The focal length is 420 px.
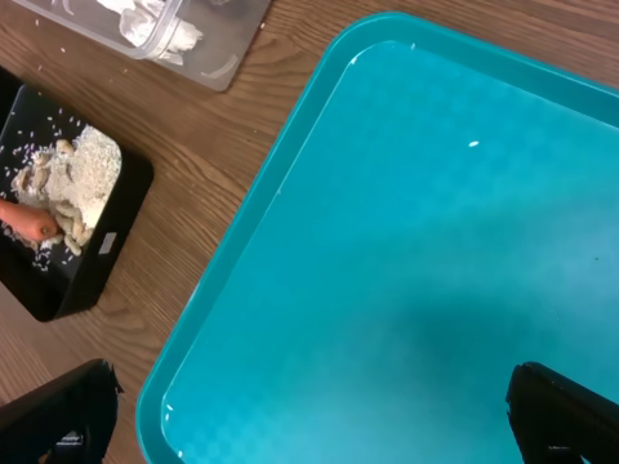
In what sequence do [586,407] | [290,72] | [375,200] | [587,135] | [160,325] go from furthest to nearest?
[160,325] > [290,72] > [375,200] > [587,135] > [586,407]

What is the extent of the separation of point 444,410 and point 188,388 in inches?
8.32

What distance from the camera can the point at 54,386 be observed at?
3.05 inches

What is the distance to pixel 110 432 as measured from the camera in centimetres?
9.4

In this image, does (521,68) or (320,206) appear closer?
(521,68)

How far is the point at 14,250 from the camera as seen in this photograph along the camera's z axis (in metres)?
0.47

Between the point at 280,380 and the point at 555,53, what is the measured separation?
297 millimetres

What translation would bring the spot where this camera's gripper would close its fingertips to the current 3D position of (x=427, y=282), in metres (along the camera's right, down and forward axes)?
(0.080, 0.000, 0.188)

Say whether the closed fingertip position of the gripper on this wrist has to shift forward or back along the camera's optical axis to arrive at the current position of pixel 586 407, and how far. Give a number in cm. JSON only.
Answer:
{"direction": "back", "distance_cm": 2.5}

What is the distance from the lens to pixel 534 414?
0.09 m

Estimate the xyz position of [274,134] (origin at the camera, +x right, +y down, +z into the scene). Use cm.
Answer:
(-2.9, -8.1, 34.7)

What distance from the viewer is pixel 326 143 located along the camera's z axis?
32.2cm

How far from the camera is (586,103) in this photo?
9.73 inches

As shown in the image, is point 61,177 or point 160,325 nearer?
point 160,325

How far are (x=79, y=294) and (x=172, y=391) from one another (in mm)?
128

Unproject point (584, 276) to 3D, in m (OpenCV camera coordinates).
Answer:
(0.163, 0.026, 0.245)

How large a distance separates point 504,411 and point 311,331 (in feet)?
0.45

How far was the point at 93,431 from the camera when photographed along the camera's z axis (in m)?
0.09

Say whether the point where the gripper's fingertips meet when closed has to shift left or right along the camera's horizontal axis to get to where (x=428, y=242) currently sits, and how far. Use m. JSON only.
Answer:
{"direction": "right", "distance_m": 0.081}

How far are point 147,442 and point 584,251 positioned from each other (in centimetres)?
36.6

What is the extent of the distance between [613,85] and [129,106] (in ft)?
1.32

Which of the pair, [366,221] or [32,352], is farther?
[32,352]

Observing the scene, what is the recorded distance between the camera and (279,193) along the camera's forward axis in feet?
1.10

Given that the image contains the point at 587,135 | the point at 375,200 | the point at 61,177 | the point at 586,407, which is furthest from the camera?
the point at 61,177

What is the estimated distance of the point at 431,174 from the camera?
11.32 inches

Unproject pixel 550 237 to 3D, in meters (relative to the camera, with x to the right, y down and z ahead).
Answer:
(0.148, 0.003, 0.254)

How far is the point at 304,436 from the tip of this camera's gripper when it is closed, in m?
0.25
